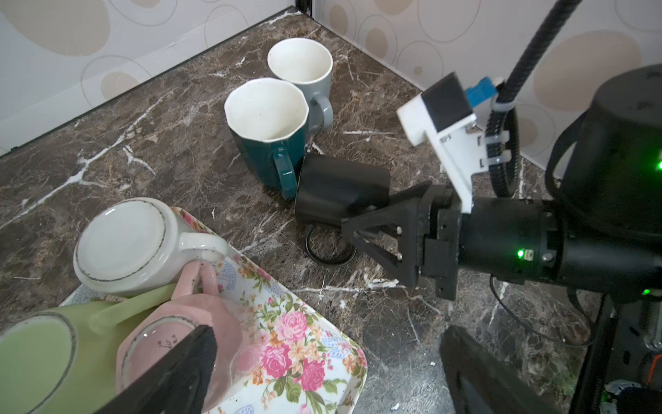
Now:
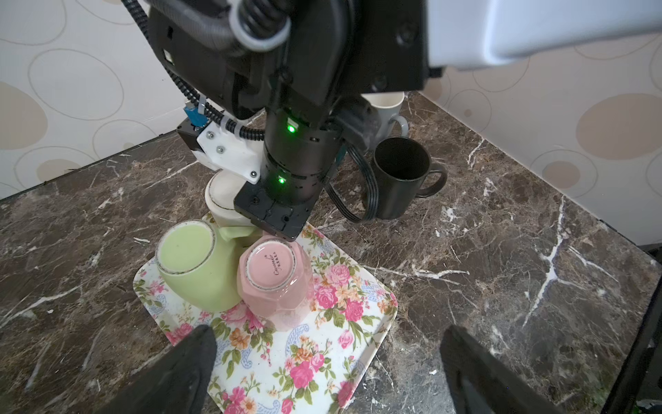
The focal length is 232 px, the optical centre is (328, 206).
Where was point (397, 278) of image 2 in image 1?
[347, 297]
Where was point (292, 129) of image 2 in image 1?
moved
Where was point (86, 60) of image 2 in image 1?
out of view
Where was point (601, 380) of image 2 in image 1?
[569, 366]
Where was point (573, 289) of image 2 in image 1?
hidden
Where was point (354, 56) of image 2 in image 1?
moved
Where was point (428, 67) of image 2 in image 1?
moved
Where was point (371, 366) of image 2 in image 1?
out of view
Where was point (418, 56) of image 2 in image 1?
moved
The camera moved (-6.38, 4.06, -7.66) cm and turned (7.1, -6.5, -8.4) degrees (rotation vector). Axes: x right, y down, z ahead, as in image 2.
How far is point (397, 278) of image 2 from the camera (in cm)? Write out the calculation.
Match in image 1: (347, 297)
Lens distortion: small
Without the rotation = (347, 297) rotated by (-7.1, 6.5, 8.4) degrees = (359, 337)
Disparity in y = 337 - 278 = 59 px
Pixels from centre = 337 - 206 = 131 px
Depth = (focal length · move down - pixels from centre · move ahead) / disparity = (232 · 4.06 - 131 · (-7.66)) / 59 = (941.92 - (-1003.46)) / 59 = 1945.38 / 59 = 33.0 cm
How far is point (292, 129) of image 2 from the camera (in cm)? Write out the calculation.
Match in image 1: it moved, so can't triangulate
Depth by eye ≈ 13.4 cm
